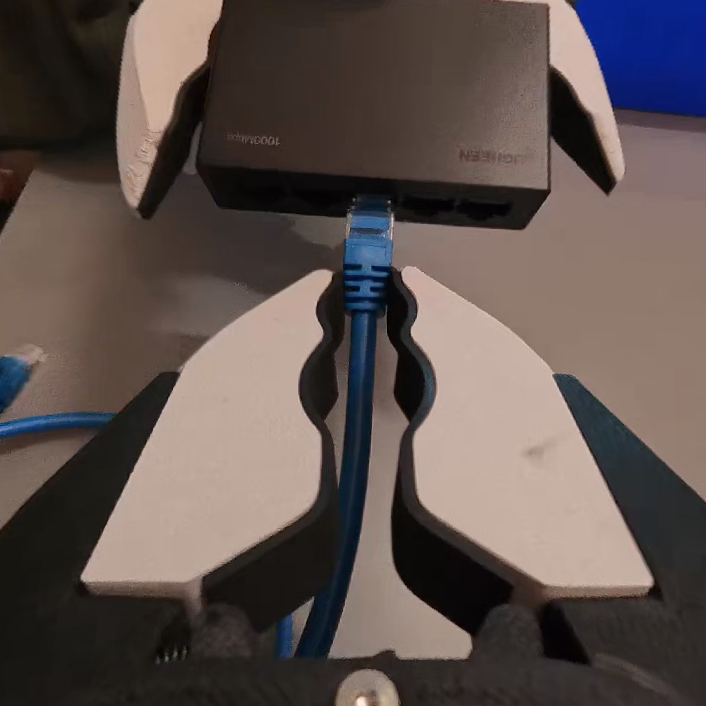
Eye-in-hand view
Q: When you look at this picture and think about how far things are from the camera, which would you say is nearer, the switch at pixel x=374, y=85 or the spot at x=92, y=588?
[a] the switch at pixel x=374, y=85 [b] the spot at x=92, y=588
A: b
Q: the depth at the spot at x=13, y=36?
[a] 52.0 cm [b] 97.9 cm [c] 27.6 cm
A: c
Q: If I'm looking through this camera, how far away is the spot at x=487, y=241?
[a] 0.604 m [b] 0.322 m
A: b
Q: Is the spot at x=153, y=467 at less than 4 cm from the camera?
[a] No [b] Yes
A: a
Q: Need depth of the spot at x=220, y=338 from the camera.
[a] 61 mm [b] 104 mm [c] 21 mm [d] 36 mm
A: b
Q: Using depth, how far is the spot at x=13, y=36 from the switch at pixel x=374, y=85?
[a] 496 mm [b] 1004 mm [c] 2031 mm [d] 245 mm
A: d
